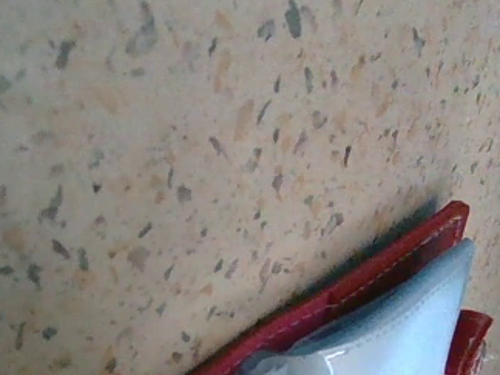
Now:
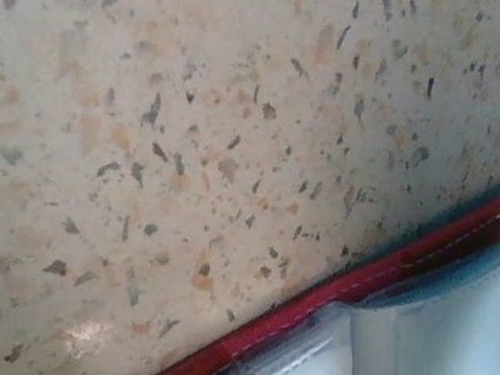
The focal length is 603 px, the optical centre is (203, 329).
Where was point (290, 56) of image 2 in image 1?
[208, 135]
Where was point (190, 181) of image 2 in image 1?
[95, 276]
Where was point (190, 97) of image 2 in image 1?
[97, 187]
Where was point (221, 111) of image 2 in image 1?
[131, 199]
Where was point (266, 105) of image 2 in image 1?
[180, 188]
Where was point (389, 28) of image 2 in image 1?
[310, 100]
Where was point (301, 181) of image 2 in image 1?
[217, 261]
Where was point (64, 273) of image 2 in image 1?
out of view
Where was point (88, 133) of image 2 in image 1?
out of view
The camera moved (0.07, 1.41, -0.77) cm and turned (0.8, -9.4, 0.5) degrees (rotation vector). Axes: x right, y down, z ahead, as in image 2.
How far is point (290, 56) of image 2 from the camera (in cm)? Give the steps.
Match in image 1: (208, 135)
Lens distortion: small
Without the rotation = (208, 135) rotated by (-0.8, 9.4, -0.5) degrees = (306, 141)
Shift in y = 141 − 56 = 85 px
Pixels from centre = 141 − 329 = -188 px
Depth = (focal length × move down − pixels from centre × move ahead) / shift = (603 × 1.41 − (-188) × (-0.77)) / 85 = (850.23 − 144.76) / 85 = 705.47 / 85 = 8.3 cm
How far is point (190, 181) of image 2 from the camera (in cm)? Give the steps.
Match in image 1: (95, 276)
Lens distortion: small
Without the rotation = (95, 276) rotated by (-0.8, 9.4, -0.5) degrees = (195, 286)
Shift in y = 286 − 181 = 105 px
Pixels from centre = 286 − 329 = -43 px
Depth = (focal length × move down − pixels from centre × move ahead) / shift = (603 × 1.41 − (-43) × (-0.77)) / 105 = (850.23 − 33.11) / 105 = 817.12 / 105 = 7.8 cm
